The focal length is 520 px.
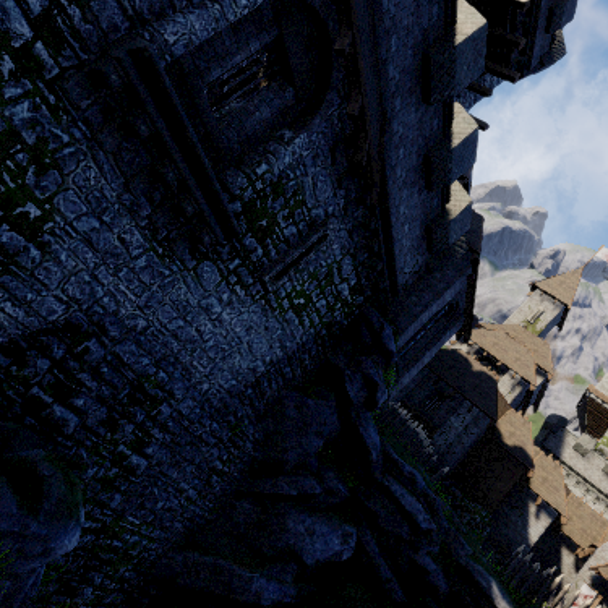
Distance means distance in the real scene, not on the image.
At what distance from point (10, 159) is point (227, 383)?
854 centimetres

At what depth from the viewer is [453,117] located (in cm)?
1431

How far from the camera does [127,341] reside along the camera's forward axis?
11271 millimetres

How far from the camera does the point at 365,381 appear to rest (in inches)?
718

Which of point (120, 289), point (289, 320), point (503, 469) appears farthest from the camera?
point (503, 469)

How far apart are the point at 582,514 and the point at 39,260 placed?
124ft

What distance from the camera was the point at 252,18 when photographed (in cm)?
956

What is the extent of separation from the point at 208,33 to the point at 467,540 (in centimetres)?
2335

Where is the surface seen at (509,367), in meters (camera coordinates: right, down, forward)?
(15.02, 4.62, 36.44)

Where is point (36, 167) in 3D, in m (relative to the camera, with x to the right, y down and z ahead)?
(-4.00, -2.05, 8.23)

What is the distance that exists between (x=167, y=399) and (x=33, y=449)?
10.4 feet

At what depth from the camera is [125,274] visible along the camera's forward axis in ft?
34.3

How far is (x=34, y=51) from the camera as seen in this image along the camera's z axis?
736cm

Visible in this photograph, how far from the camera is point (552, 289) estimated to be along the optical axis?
46.0 meters

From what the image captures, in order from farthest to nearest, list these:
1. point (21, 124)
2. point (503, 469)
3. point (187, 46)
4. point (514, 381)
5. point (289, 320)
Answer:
point (514, 381) → point (503, 469) → point (289, 320) → point (187, 46) → point (21, 124)

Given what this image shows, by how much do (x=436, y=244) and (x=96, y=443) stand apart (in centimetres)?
1178

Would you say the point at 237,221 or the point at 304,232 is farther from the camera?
the point at 304,232

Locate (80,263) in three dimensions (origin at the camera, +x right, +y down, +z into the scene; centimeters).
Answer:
(-395, -71, 965)

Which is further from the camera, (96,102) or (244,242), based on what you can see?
(244,242)

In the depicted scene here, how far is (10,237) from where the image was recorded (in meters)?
8.57

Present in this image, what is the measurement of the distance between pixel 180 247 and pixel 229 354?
14.4 feet

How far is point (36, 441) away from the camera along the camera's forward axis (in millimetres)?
10437

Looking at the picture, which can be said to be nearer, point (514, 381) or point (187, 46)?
point (187, 46)
